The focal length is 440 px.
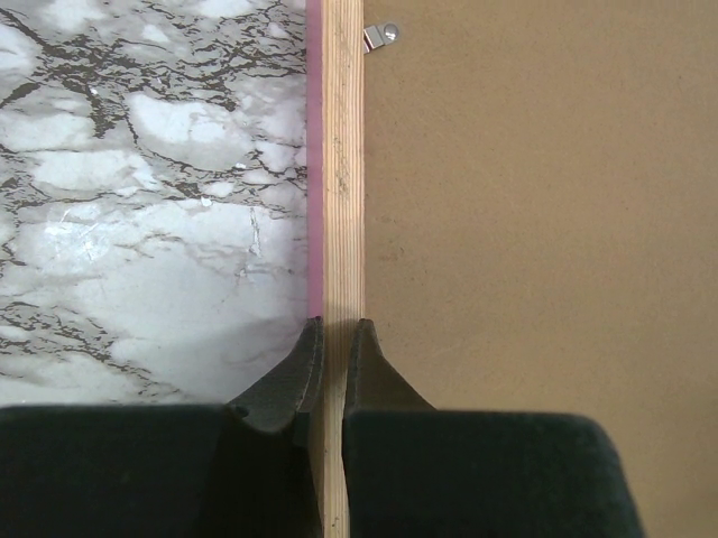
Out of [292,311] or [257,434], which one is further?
[292,311]

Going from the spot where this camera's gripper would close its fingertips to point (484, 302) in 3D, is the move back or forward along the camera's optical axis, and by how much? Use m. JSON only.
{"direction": "forward", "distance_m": 0.036}

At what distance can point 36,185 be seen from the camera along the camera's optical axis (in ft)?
0.435

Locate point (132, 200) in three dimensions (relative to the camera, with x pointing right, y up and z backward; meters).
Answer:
(-0.075, 0.024, -0.142)

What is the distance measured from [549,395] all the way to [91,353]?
0.608 feet

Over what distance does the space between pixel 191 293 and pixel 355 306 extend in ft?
0.184

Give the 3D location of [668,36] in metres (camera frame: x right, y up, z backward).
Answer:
(0.160, 0.125, -0.229)

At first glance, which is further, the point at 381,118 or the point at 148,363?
the point at 381,118

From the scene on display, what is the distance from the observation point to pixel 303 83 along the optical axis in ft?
0.535

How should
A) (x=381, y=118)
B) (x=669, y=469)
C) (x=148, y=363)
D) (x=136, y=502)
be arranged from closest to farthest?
(x=136, y=502), (x=148, y=363), (x=381, y=118), (x=669, y=469)

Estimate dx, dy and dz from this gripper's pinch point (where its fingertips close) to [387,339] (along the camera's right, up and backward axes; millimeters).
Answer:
(16, -6, -21)

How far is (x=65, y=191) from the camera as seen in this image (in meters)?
0.135

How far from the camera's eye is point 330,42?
151mm

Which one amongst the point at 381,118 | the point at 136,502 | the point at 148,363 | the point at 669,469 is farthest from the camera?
the point at 669,469

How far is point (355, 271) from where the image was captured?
0.154 m

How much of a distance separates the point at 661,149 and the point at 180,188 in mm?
234

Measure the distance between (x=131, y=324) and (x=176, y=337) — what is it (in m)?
0.015

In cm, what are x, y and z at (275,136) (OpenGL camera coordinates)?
(-3.2, 5.0, -16.0)

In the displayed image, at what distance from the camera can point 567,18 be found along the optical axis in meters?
0.199

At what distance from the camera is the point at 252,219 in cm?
15.7

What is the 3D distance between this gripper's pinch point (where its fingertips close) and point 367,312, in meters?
0.020

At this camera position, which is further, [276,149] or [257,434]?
[276,149]

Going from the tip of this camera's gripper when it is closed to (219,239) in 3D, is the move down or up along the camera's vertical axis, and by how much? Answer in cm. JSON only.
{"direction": "up", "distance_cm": 3.1}

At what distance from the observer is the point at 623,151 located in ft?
0.706

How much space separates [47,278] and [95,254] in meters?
0.015

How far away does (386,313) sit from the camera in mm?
169

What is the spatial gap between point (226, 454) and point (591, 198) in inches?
8.41
